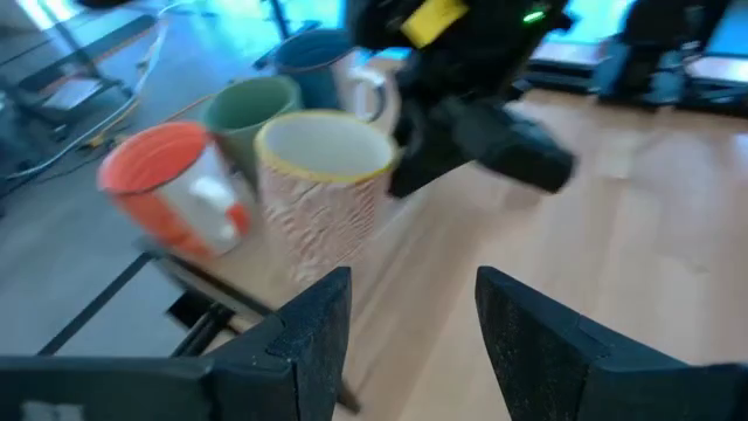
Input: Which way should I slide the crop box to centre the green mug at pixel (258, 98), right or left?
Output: left
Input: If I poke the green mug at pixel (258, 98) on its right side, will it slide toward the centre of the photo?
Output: no
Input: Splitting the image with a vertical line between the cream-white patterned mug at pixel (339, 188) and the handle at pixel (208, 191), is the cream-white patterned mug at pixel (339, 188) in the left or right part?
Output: right
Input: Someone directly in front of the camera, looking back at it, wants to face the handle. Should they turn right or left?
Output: right
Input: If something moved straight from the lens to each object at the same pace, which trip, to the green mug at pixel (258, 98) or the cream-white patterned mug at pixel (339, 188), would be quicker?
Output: the cream-white patterned mug
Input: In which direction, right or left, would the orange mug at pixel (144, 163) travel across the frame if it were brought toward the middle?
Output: right
